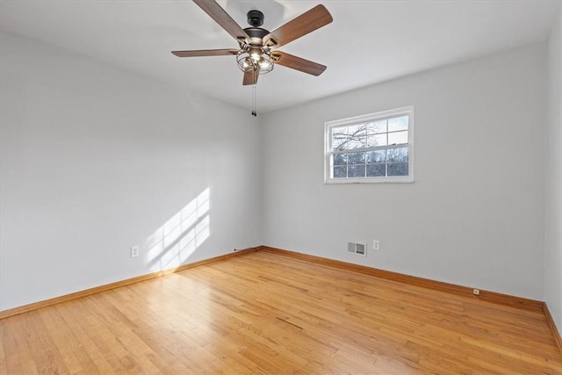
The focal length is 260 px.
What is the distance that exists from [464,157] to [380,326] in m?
1.95

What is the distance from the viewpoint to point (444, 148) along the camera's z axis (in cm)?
291

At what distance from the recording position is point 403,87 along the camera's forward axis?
3191 mm

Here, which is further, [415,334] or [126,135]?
[126,135]

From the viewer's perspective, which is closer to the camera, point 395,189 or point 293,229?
point 395,189

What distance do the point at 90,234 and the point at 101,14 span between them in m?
2.09

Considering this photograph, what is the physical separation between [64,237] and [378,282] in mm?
3431

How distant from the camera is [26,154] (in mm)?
2406

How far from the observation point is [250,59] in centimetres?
206

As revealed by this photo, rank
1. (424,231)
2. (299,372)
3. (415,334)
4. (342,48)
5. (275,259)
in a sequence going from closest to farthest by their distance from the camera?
(299,372), (415,334), (342,48), (424,231), (275,259)

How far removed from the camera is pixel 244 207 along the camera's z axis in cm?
452

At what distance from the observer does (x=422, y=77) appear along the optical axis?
9.98ft

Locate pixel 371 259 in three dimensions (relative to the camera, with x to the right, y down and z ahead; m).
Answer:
(1.18, 0.95, 3.43)

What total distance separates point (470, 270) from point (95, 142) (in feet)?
13.8

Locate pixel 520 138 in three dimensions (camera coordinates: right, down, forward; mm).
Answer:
(2293, -471, 2506)

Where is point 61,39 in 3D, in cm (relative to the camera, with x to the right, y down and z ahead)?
(-205, -138, 244)

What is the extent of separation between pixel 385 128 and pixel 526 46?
145 centimetres

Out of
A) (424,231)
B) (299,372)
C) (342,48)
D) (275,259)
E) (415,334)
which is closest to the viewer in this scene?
(299,372)

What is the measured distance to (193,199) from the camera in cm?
374

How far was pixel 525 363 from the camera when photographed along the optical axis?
1687mm

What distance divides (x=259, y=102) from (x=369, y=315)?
331 cm

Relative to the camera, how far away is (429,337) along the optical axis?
1.96 metres

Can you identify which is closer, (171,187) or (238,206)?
(171,187)
